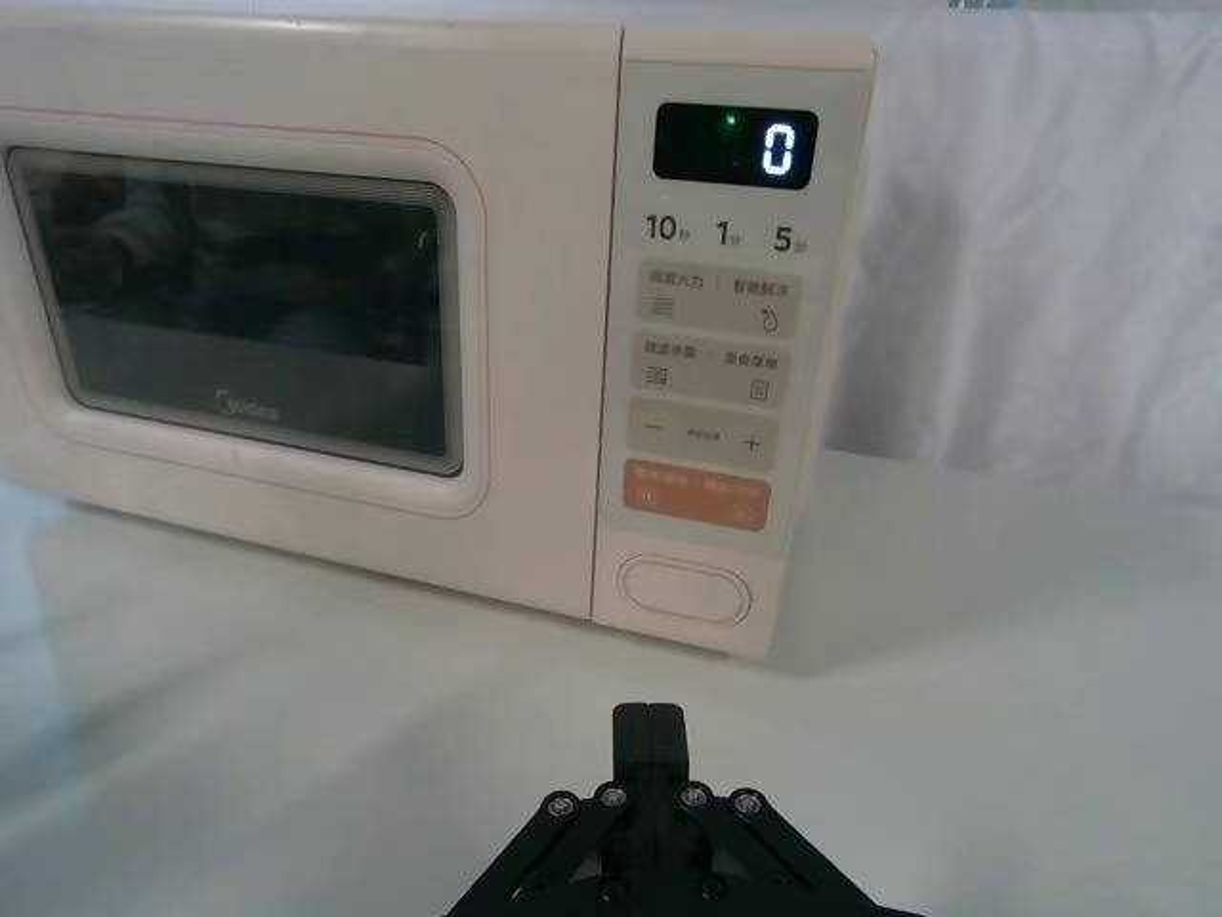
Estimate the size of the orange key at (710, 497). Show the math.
Physical size ~ 6.0 cm
Edge pixels: (622, 482), (769, 508)
Size in pixels = sqrt((769 - 622)**2 + (508 - 482)**2) = 149 px
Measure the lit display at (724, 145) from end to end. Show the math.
Physical size ~ 5.2 cm
Edge pixels: (656, 142), (814, 150)
Size in pixels = sqrt((814 - 656)**2 + (150 - 142)**2) = 158 px
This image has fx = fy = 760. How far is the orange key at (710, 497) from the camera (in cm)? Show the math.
Depth = focal length * physical size / size in pixels = 760 * 6.0 / 149 = 30.6 cm
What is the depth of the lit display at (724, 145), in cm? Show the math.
Depth = focal length * physical size / size in pixels = 760 * 5.2 / 158 = 25.0 cm
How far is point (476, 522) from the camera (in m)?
0.343
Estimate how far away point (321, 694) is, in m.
0.313
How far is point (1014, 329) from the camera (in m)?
0.579
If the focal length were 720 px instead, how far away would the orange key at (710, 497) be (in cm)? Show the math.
Depth = focal length * physical size / size in pixels = 720 * 6.0 / 149 = 29.0 cm
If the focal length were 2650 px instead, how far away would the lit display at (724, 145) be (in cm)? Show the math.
Depth = focal length * physical size / size in pixels = 2650 * 5.2 / 158 = 87.2 cm
